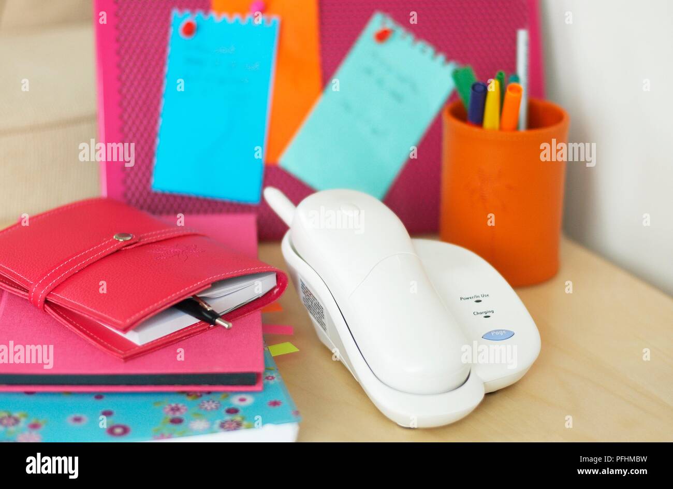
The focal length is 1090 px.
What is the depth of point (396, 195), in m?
0.813
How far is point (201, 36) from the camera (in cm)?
77.6
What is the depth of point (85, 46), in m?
0.874
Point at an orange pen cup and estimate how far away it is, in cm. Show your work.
Pixel: (505, 192)
Endpoints: (458, 100), (518, 285)
Size in pixels = sqrt((518 - 458)^2 + (285 - 100)^2) = 194 px
Physical size: about 13.1 cm
Depth = focal length * physical size / size in pixels = 1090 * 13.1 / 194 = 73.6 cm
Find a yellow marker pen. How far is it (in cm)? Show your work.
Pixel: (493, 106)
Endpoints: (491, 129), (494, 78)
Size in pixels = sqrt((494 - 491)^2 + (129 - 78)^2) = 51 px
Physical size: about 3.3 cm
Depth = focal length * physical size / size in pixels = 1090 * 3.3 / 51 = 70.5 cm
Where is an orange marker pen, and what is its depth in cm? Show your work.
Pixel: (511, 107)
Endpoints: (507, 130), (515, 83)
Size in pixels = sqrt((515 - 507)^2 + (130 - 83)^2) = 48 px
Physical size: about 3.1 cm
Depth = focal length * physical size / size in pixels = 1090 * 3.1 / 48 = 70.4 cm
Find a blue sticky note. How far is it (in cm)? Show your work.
Pixel: (215, 107)
Endpoints: (204, 196), (226, 17)
Size in pixels = sqrt((226 - 204)^2 + (196 - 17)^2) = 180 px
Physical size: about 13.0 cm
Depth = focal length * physical size / size in pixels = 1090 * 13.0 / 180 = 78.7 cm
